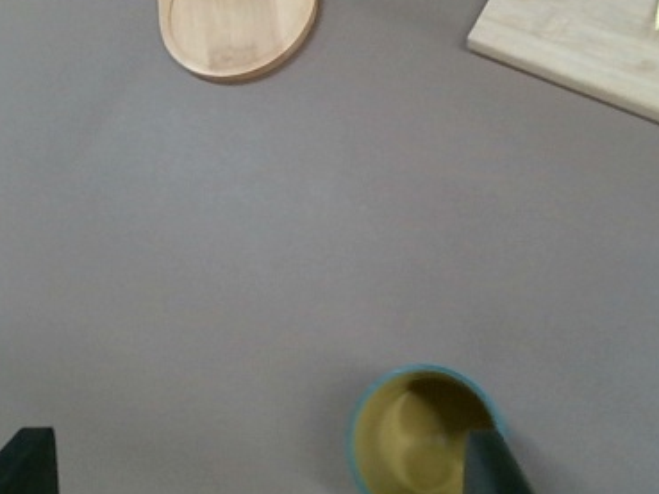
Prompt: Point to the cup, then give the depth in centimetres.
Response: (420, 443), 44.0 cm

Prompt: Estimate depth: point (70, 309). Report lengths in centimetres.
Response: 53.8 cm

